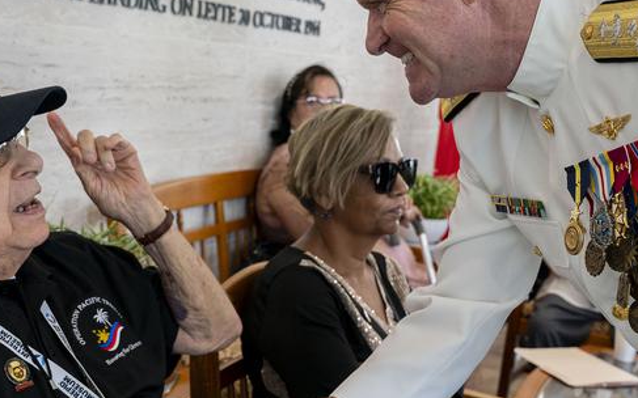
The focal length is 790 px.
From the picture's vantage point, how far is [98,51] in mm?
2884

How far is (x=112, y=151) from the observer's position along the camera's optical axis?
69.3 inches

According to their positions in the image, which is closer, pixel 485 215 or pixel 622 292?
pixel 622 292

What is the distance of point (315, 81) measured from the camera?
3880 millimetres

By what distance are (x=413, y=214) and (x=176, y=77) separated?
1.33 metres

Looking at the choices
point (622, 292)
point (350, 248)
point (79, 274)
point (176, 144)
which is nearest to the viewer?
point (622, 292)

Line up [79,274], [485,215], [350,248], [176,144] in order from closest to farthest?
1. [485,215]
2. [79,274]
3. [350,248]
4. [176,144]

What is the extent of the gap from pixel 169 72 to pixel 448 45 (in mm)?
2278

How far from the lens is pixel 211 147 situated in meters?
3.59

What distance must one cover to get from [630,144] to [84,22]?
224 centimetres

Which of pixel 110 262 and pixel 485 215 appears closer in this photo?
pixel 485 215

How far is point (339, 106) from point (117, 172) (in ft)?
2.60

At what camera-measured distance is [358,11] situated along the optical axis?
4.60 m

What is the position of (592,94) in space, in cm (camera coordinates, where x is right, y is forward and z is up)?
(37, 106, 14)

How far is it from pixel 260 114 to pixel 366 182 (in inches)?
69.5

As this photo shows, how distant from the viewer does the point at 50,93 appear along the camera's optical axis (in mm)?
1543

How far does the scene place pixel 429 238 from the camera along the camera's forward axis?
4.18 metres

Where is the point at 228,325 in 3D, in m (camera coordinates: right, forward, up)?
(-0.21, 1.88, -0.30)

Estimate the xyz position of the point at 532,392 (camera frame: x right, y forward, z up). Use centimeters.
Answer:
(72, 265, -65)

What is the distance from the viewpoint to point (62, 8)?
2.71 m

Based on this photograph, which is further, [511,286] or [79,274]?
[79,274]

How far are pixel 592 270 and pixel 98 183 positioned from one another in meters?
1.11

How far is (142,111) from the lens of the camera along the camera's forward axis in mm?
3147
